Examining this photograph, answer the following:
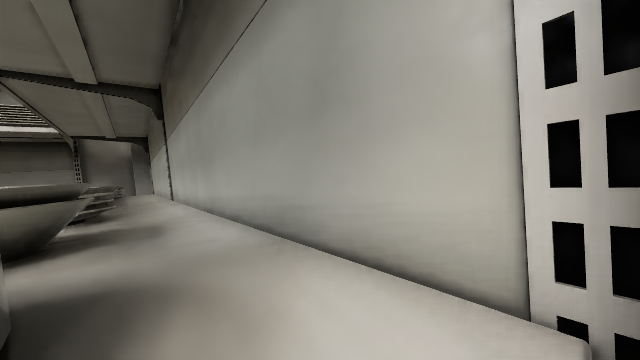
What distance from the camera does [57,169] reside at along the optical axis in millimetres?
1563

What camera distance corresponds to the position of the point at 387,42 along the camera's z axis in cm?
12.3

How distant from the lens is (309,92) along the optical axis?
0.583 feet

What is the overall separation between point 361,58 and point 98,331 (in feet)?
0.61

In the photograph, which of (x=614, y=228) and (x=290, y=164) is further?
(x=290, y=164)

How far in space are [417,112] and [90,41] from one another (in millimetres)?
791

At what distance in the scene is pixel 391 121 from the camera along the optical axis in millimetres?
125

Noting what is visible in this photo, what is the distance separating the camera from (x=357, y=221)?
0.497ft

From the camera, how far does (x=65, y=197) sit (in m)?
0.24

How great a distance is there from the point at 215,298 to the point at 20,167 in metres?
2.29

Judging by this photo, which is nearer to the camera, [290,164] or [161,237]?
[290,164]

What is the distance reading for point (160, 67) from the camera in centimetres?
69.6

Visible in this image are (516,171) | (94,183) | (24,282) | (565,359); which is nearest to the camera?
(565,359)

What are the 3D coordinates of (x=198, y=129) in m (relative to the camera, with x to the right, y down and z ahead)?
(-0.244, -0.102, 0.463)

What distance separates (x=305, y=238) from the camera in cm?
20.1

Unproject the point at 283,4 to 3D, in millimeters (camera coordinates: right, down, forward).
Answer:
(-31, -147, 194)

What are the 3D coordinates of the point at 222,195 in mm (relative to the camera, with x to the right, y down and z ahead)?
(-160, 25, 379)

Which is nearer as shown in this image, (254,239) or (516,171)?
(516,171)

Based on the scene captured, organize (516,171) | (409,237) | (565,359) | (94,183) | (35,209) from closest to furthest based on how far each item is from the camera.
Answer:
(565,359)
(516,171)
(409,237)
(35,209)
(94,183)

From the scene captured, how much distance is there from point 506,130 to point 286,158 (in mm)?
162

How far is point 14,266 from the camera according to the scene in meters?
0.20

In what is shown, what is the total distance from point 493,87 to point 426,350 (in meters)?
0.10

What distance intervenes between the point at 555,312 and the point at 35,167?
2406 millimetres
